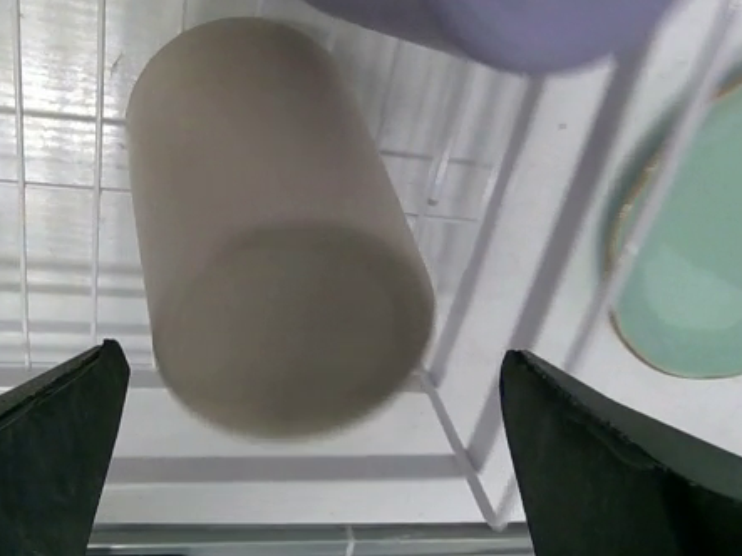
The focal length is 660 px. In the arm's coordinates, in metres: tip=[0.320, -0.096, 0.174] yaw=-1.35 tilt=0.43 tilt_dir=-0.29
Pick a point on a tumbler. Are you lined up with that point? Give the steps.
Tumbler: pixel (273, 228)
Where the gripper would land: (311, 360)
Gap right in the image ~ -0.008 m
Gap up in the image ~ 0.036 m
Image right, in the arm's axes = (cos(yaw), sin(yaw)) = (cos(-1.35), sin(-1.35)) = (0.219, -0.976)
Image up, in the arm's axes = (-sin(yaw), cos(yaw)) = (0.976, 0.219)
Move = gap right * image right + gap up * image up = -0.008 * (0.219, -0.976) + 0.036 * (0.976, 0.219) = (0.033, 0.016) m
Target = tip + move = (0.320, -0.096) + (0.033, 0.016) = (0.353, -0.080) m
Distance to move = sqrt(0.033**2 + 0.016**2) = 0.037 m
Lined up (within 0.02 m)? 0.037 >= 0.02, so no
